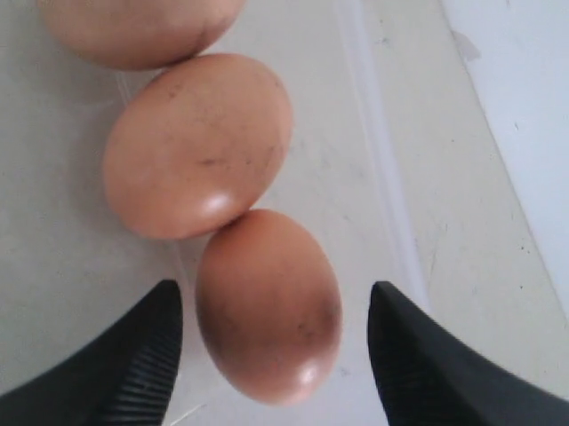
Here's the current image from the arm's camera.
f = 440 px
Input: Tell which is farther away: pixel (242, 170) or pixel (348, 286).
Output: pixel (348, 286)
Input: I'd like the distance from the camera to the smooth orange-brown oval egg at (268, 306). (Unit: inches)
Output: roughly 4.2 inches
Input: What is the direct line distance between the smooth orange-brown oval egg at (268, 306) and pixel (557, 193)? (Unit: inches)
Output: roughly 9.8 inches
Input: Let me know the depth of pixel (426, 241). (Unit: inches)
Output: roughly 8.8 inches
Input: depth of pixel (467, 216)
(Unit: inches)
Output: roughly 9.8 inches
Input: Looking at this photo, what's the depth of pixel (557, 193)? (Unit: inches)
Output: roughly 11.0 inches
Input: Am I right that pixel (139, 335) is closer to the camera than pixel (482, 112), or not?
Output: yes
